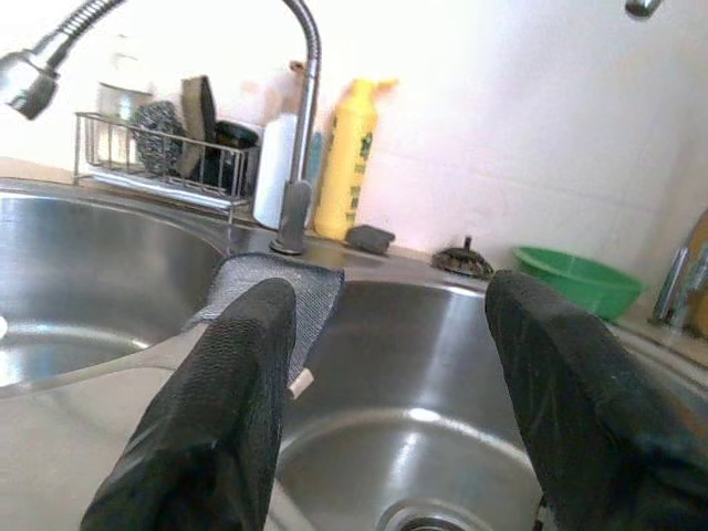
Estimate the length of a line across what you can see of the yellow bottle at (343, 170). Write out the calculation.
Actual size ≈ 18.3 cm
Edge pixels: (324, 236), (370, 81)
Apparent size = sqrt((370 - 324)^2 + (236 - 81)^2) = 162 px
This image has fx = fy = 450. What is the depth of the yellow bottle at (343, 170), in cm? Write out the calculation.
Depth = focal length * actual size / apparent size = 450 * 18.3 / 162 = 50.8 cm
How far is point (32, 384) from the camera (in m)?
0.20
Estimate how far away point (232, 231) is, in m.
0.50
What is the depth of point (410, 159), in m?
0.55
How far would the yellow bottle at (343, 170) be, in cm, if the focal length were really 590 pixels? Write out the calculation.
Depth = focal length * actual size / apparent size = 590 * 18.3 / 162 = 66.6 cm
